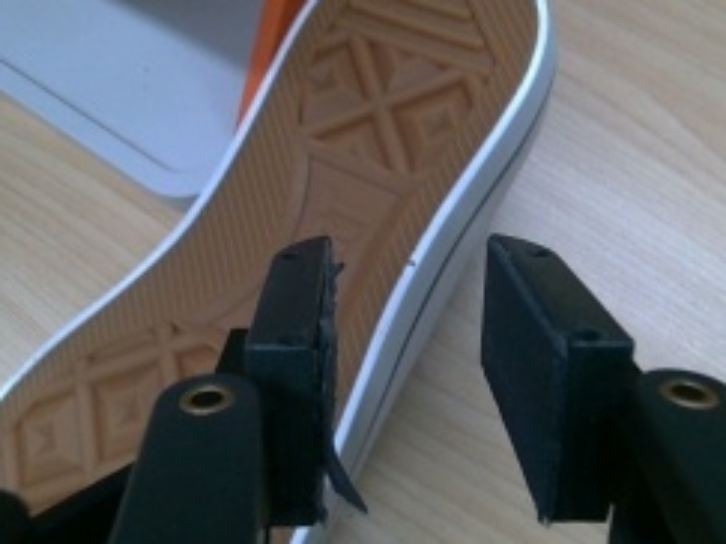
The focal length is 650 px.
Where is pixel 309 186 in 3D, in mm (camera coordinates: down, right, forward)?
(-22, -14, 163)

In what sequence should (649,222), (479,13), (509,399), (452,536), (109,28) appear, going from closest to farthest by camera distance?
(509,399), (479,13), (452,536), (649,222), (109,28)

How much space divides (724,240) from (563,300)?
0.558ft

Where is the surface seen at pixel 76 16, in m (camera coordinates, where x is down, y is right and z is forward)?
(-0.102, -0.115, 0.253)

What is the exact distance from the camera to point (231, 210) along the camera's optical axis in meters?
0.165

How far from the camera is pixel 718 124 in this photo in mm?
232

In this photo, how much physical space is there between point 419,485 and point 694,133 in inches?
6.16

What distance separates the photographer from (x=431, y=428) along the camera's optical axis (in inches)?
8.15

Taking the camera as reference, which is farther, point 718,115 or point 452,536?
point 718,115

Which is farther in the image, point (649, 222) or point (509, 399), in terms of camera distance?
point (649, 222)

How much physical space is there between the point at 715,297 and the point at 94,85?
234mm

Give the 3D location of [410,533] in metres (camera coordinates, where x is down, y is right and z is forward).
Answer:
(0.078, 0.014, 0.199)

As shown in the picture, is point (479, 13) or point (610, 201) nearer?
point (479, 13)

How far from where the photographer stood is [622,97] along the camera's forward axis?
23.7cm

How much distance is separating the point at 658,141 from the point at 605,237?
0.043 meters

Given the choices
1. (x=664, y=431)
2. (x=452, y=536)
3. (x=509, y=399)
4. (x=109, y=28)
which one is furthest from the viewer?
(x=109, y=28)

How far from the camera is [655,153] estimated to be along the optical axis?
23.0 centimetres

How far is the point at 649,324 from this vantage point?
213 millimetres

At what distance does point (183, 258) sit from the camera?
0.164 meters

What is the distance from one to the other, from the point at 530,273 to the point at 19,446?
0.462 ft

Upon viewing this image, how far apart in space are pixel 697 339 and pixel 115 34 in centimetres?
23.8

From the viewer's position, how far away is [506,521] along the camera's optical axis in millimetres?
198

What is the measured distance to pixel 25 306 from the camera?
22.6 centimetres
